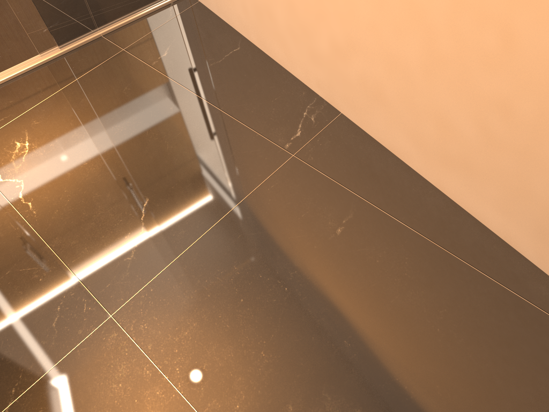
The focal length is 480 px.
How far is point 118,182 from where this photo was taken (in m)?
2.14

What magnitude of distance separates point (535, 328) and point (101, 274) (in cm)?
157

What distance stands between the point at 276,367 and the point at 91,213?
1.06 m

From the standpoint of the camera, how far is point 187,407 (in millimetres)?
1529

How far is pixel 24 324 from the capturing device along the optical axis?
177 centimetres

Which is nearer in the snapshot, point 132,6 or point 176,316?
point 176,316

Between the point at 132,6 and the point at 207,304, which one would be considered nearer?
the point at 207,304

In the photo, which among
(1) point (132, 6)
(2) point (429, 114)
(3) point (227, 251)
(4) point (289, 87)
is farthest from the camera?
(1) point (132, 6)

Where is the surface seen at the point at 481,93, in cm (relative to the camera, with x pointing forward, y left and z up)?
(146, -63, 34)

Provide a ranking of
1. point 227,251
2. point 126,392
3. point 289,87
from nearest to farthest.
1. point 126,392
2. point 227,251
3. point 289,87

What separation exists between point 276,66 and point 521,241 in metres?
1.47

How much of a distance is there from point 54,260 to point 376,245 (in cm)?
128

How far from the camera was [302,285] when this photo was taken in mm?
1736

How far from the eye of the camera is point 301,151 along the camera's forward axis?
83.7 inches

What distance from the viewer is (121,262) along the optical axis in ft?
6.19

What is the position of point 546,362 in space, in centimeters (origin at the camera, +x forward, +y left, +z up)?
(148, -85, -49)

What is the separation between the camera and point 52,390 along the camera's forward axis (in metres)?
1.61

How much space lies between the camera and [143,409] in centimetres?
154

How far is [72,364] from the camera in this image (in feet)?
5.45

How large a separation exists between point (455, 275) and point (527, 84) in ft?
2.29

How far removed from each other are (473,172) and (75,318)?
5.06ft

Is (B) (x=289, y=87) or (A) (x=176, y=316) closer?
(A) (x=176, y=316)

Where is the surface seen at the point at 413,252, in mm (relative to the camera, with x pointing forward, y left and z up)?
(1764, -514, -172)
